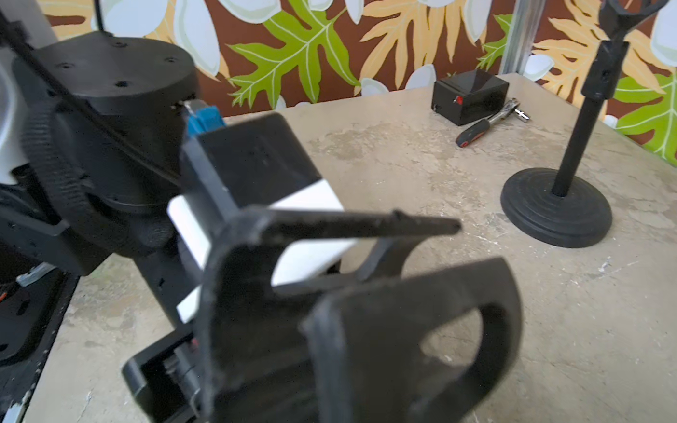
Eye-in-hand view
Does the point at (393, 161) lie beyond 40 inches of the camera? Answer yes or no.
no
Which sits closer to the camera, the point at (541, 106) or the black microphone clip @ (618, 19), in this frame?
the black microphone clip @ (618, 19)
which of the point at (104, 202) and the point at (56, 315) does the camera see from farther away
the point at (56, 315)
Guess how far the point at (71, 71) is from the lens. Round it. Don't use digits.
six inches
